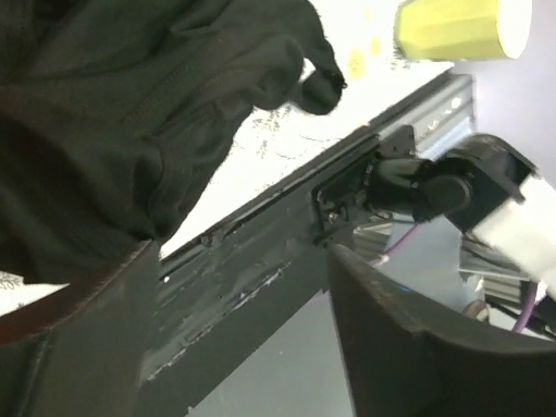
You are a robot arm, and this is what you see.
Tell me the distance from the viewpoint to the surface at (247, 280). Reply in plain English. Maybe 14.8 inches.
Q: distance between the surface at (247, 280) and the surface at (163, 228)? Reply in plain English. Best guess: 6.7 inches.
what depth is the surface at (163, 228) at
Reply in plain English. 8.6 inches or so.
Who's farther from the camera here, the surface at (1, 296) or the surface at (233, 222)? Reply in plain English. The more distant is the surface at (233, 222).
Measure the straight-line distance from the surface at (362, 57) to the surface at (1, 296). Reply in plain English. Close to 15.4 inches.
Checking: how far is the surface at (502, 164) from my camera right now? Reply in plain English. Its depth is about 15.2 inches.
